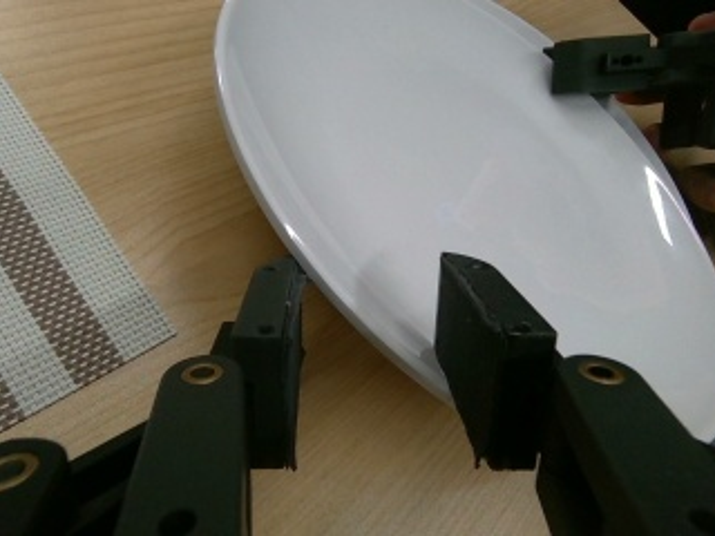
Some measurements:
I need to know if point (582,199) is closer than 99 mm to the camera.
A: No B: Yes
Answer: A
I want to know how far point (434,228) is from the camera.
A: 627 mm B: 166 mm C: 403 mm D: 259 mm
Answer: B
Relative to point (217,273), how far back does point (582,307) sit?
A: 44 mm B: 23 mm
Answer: A
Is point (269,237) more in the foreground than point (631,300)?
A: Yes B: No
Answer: A
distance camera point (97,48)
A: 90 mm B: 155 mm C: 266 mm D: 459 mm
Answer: B
